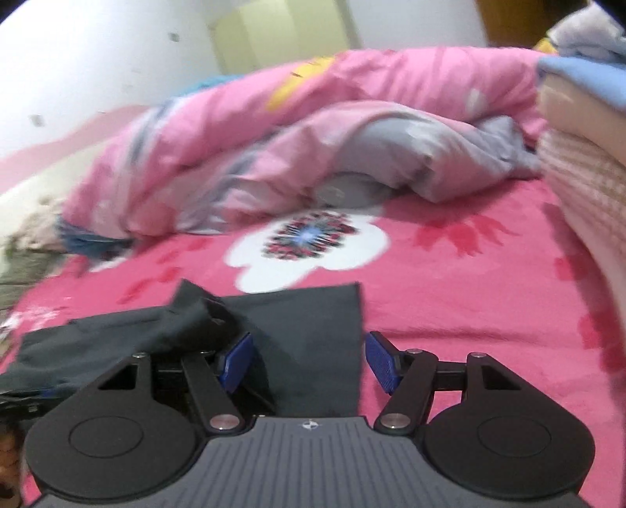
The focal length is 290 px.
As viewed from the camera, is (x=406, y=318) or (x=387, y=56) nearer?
(x=406, y=318)

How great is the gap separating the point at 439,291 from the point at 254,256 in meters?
0.256

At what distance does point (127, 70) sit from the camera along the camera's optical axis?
1.226 m

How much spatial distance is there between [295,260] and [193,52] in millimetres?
2294

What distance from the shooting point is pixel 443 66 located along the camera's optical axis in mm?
365

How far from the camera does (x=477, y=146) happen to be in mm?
315

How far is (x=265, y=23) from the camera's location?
1601 millimetres

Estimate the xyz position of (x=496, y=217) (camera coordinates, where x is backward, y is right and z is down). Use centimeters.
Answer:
(-31.3, 23.6, -6.3)

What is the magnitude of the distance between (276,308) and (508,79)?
509 millimetres

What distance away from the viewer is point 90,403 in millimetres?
49

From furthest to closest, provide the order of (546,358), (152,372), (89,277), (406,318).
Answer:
(89,277) > (406,318) > (546,358) > (152,372)

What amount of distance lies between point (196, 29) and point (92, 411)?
8.829 feet

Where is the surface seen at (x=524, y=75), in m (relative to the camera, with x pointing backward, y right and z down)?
(-0.315, 0.368, -0.329)

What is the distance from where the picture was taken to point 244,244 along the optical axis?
17.72 inches

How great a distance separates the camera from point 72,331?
0.929 ft

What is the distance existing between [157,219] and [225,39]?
2.144 metres

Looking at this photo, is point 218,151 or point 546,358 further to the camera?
point 218,151

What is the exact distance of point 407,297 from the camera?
239 mm

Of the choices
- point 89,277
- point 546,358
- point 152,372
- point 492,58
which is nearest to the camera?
point 152,372

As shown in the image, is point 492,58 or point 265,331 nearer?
point 265,331

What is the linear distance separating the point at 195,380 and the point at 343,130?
363mm

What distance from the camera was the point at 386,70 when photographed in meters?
0.397

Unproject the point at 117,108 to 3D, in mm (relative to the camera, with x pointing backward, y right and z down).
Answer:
(-1194, -1074, -885)
